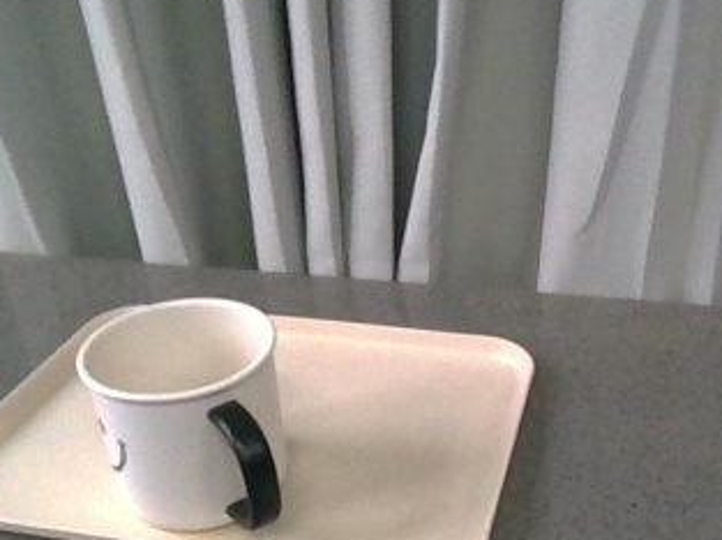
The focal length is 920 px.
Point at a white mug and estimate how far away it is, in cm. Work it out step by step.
Position in the image: (176, 372)
Edge pixels: (172, 302), (191, 530)
Size in the image = sqrt((191 - 172)^2 + (530 - 302)^2) = 229 px
Actual size ≈ 12.0 cm
Distance from the camera = focal length * actual size / size in the image = 920 * 12.0 / 229 = 48.2 cm
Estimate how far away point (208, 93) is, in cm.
68.1
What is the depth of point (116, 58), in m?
0.636
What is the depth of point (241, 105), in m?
0.648
